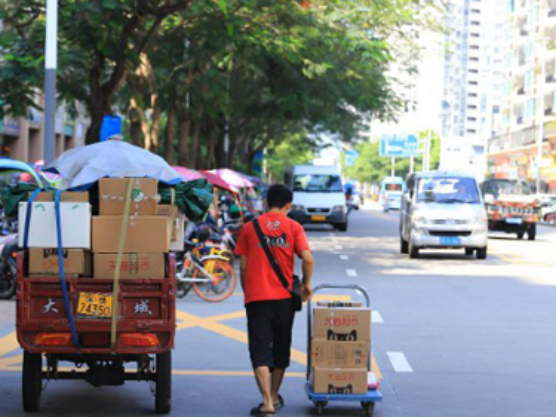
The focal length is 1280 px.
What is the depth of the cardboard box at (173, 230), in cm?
1035.9
